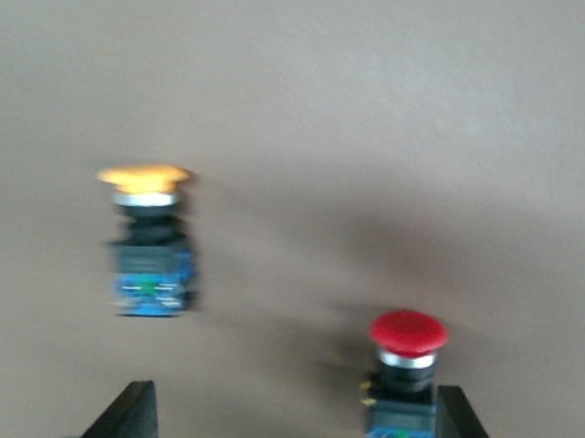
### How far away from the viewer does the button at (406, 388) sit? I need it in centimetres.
24.1cm

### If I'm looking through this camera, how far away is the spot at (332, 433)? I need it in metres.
0.282m

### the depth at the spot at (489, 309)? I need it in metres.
0.251m

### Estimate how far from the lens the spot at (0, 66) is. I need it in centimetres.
28.9cm

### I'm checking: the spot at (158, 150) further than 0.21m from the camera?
yes

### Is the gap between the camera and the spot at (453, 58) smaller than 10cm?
no

